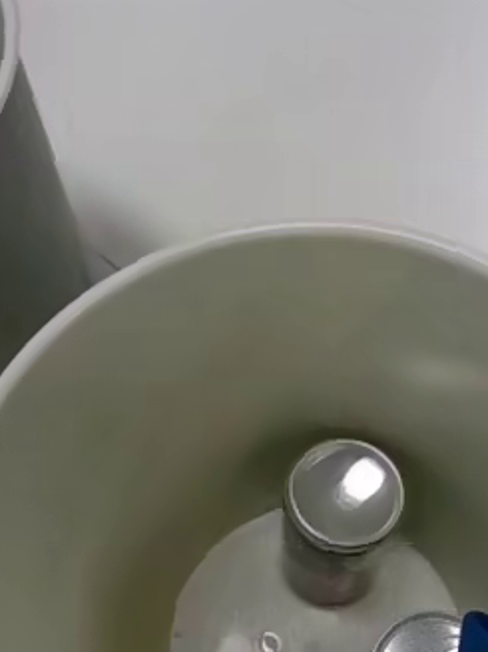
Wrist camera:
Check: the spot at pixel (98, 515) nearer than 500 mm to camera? yes
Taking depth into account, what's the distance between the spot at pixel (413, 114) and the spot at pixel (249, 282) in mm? about 343 mm
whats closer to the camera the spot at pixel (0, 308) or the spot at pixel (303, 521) the spot at pixel (303, 521)
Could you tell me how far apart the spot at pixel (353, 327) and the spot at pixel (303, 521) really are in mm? about 86 mm
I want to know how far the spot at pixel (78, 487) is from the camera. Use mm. about 284 mm
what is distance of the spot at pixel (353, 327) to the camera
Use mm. about 284 mm
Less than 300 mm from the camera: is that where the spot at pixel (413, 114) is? no
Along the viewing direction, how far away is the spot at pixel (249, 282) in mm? about 270 mm
